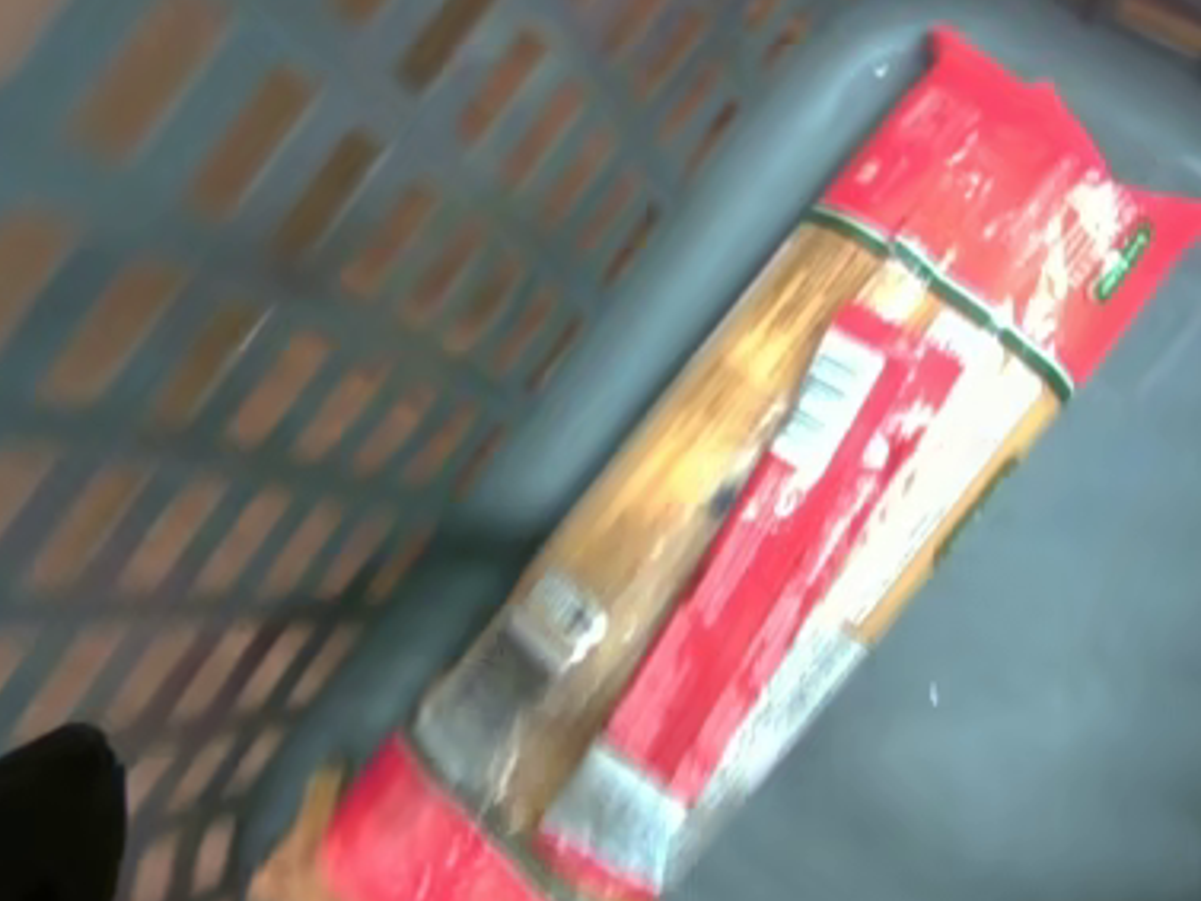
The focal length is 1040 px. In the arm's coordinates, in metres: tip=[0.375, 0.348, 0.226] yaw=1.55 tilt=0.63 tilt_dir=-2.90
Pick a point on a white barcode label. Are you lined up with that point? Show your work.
White barcode label: at (848, 364)
Going straight down, the gripper lands at: (766, 656)
Error right in the picture ≈ 0.021 m
Error up in the picture ≈ 0.071 m
Picture right, in the arm's axes = (cos(yaw), sin(yaw)) = (cos(1.55), sin(1.55)) = (0.021, 1.000)
Picture up, in the arm's axes = (-sin(yaw), cos(yaw)) = (-1.000, 0.021)
Move = error right × picture right + error up × picture up = 0.021 × (0.021, 1.000) + 0.071 × (-1.000, 0.021) = (-0.071, 0.022) m
Goal = tip + move = (0.375, 0.348) + (-0.071, 0.022) = (0.304, 0.370) m
Distance to move = √((-0.071)² + 0.022²) = 0.074 m
Lined up (within 0.02 m)? 0.074 ≥ 0.02, so no
